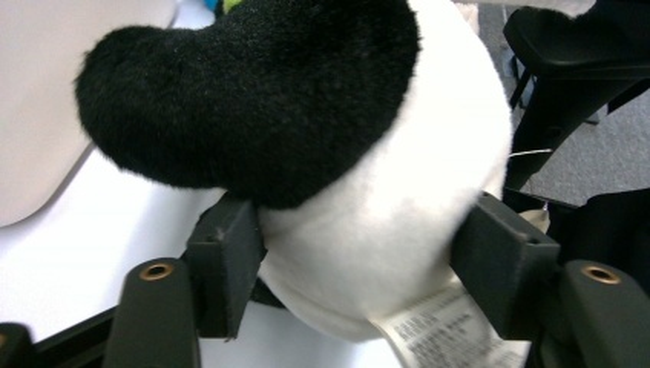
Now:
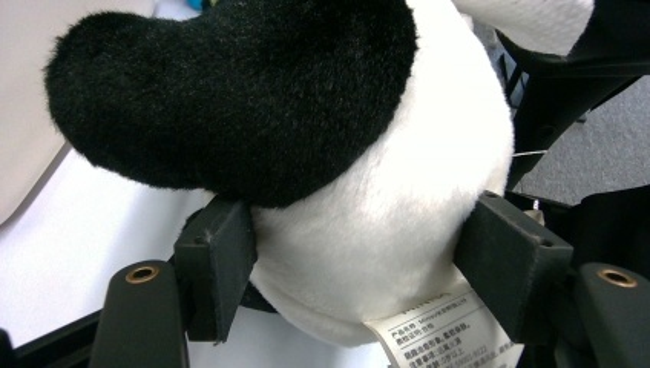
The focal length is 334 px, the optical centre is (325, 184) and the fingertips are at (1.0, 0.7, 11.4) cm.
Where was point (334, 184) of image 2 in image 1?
[343, 181]
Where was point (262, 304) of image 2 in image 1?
[272, 300]
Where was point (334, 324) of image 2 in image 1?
[341, 320]
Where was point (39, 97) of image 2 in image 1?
[69, 107]
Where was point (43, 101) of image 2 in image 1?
[74, 111]
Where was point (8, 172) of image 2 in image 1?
[37, 169]
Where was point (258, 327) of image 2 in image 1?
[267, 323]
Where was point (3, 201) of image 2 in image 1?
[30, 197]
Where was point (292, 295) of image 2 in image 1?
[300, 291]
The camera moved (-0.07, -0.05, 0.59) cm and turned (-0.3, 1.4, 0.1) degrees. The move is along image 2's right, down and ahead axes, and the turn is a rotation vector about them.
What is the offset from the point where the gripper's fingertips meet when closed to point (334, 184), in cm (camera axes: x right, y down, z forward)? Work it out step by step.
Same point in image 1: (343, 181)
Lens distortion: small
Corrected for the turn = (343, 181) rotated by (0.3, -1.4, -0.1) degrees = (335, 179)
Shift in y = 179 − 184 = -5 px, too small to triangulate
Depth ≈ 9.7 cm
Right of the camera = (x − centre x) × depth / focal length = (334 − 325) × 9.7 / 334 = 0.3 cm
Down from the camera = (y − centre y) × depth / focal length = (184 − 184) × 9.7 / 334 = 0.0 cm
Offset = (right, down, depth) − fingertips = (0.3, 0.0, 9.7) − (1.0, 0.7, 11.4) = (-0.7, -0.7, -1.7) cm
Between the fingers? maybe
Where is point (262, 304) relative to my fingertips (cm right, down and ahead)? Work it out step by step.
Same point in image 1: (272, 300)
Lens distortion: small
Corrected for the turn = (272, 300) rotated by (0.3, -1.4, -0.1) degrees = (264, 299)
Shift in y = 299 − 304 = -5 px, too small to triangulate
Depth ≈ 18.2 cm
Right of the camera = (x − centre x) × depth / focal length = (262 − 325) × 18.2 / 334 = -3.4 cm
Down from the camera = (y − centre y) × depth / focal length = (304 − 184) × 18.2 / 334 = 6.5 cm
Offset = (right, down, depth) − fingertips = (-3.4, 6.5, 18.2) − (1.0, 0.7, 11.4) = (-4.4, 5.8, 6.8) cm
Between the fingers? no
